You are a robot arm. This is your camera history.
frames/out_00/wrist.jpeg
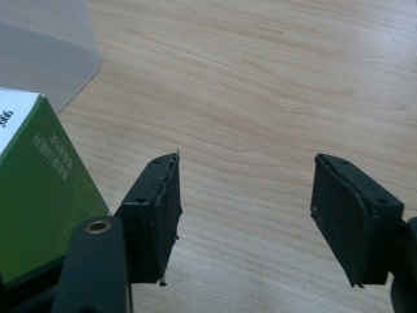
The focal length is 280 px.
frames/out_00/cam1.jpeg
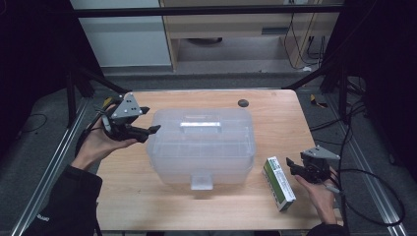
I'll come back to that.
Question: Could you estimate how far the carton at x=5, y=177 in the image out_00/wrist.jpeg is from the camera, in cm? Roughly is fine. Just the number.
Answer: 8

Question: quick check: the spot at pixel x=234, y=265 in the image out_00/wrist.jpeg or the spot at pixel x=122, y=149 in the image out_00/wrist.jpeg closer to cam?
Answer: spot at pixel x=234, y=265 in the image out_00/wrist.jpeg

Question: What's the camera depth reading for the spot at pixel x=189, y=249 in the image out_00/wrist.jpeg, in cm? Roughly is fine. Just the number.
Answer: 16

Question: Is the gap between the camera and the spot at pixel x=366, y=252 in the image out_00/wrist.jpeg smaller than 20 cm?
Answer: yes

